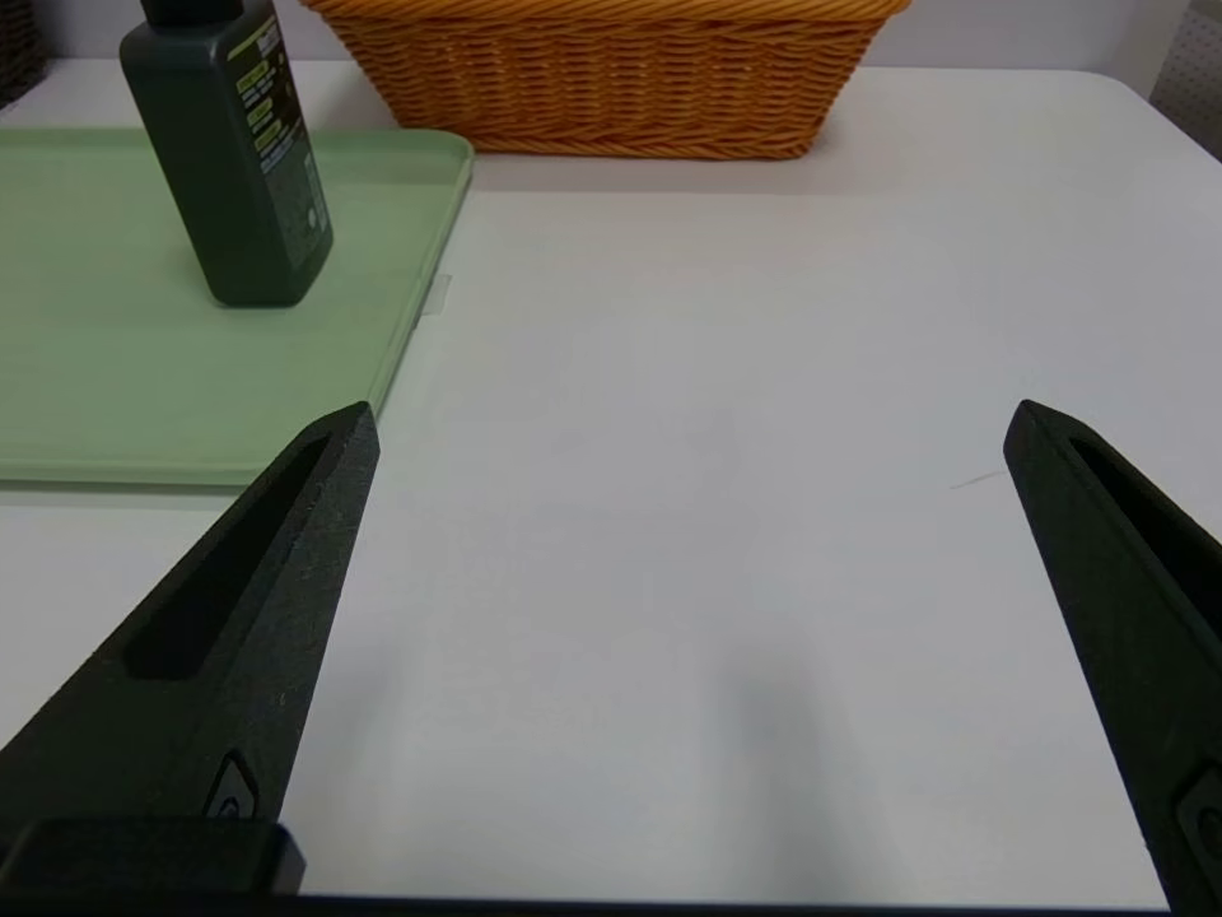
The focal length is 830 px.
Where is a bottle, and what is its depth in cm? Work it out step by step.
Position in the image: (236, 167)
Opposite edges: (162, 168), (305, 129)
Size in pixels = sqrt((305 - 162)^2 + (168 - 129)^2) = 148 px
Actual size ≈ 5.5 cm
Distance from the camera = focal length * actual size / size in pixels = 830 * 5.5 / 148 = 30.8 cm
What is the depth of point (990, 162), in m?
0.450
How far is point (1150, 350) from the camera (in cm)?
32.0
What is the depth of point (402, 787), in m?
0.192
